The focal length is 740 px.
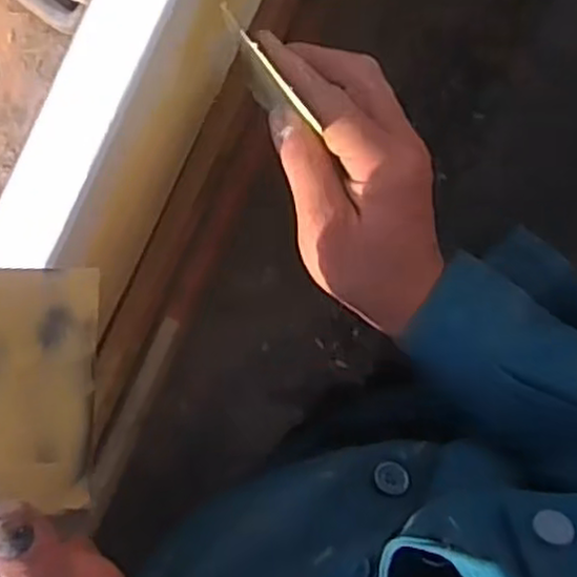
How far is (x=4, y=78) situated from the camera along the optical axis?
402mm

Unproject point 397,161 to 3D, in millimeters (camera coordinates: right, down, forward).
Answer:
(55, -65, 371)

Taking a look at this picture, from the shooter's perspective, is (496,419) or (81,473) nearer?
(81,473)

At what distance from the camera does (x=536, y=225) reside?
142.5 centimetres

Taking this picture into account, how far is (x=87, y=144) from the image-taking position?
34.5cm

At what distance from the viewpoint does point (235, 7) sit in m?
0.400

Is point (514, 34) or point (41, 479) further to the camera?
point (514, 34)

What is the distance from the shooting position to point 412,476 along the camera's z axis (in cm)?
39.5

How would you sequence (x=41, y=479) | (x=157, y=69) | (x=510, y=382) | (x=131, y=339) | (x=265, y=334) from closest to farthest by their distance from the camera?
(x=41, y=479) < (x=157, y=69) < (x=510, y=382) < (x=131, y=339) < (x=265, y=334)

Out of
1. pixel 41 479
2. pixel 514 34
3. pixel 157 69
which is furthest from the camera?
pixel 514 34

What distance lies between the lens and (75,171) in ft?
1.137

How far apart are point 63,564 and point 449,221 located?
1229mm

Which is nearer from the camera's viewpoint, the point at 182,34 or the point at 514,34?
the point at 182,34

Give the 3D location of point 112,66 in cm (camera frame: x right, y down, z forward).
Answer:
(-8.1, -10.3, 33.9)

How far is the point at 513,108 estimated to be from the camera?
1.389m

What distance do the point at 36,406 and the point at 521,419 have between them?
248 millimetres

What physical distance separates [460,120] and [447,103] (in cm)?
4.5

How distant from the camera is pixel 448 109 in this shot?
1.420m

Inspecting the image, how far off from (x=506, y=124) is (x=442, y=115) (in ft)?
0.396

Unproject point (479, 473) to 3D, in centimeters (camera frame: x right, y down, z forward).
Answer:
(10.4, 10.0, 40.9)

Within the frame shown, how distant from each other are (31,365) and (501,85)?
4.254 feet

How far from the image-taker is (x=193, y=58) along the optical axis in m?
0.382

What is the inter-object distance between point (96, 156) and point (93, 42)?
53mm
